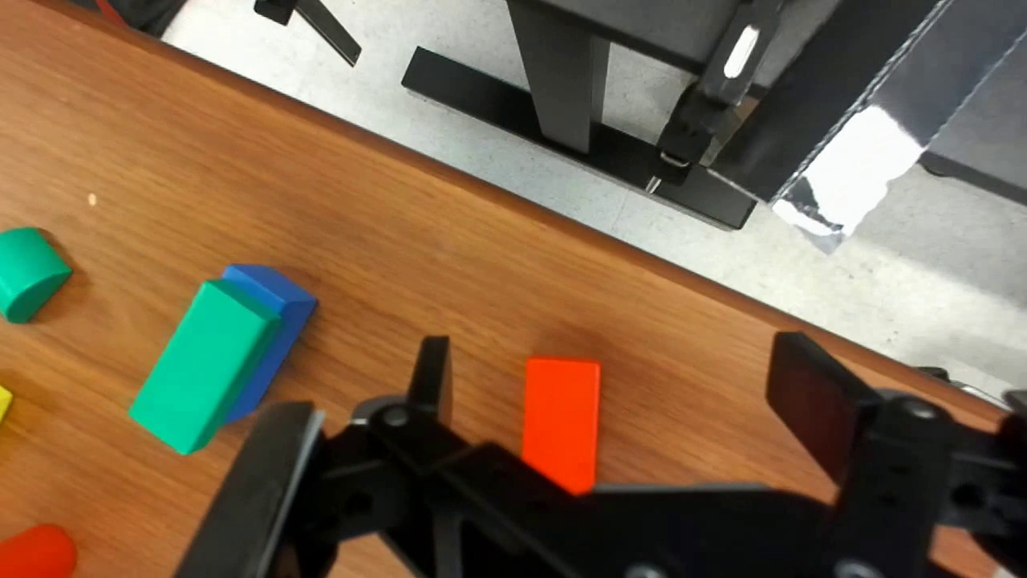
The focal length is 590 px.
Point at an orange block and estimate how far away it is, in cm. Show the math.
Location: (562, 388)
Edge pixels: (525, 423), (597, 427)
Size in pixels = sqrt((597 - 525)**2 + (427 - 423)**2) = 72 px
True size ~ 2.9 cm
Depth = focal length * true size / size in pixels = 590 * 2.9 / 72 = 23.8 cm
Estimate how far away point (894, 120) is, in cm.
25.1
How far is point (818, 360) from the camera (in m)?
0.139
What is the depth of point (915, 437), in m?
0.104
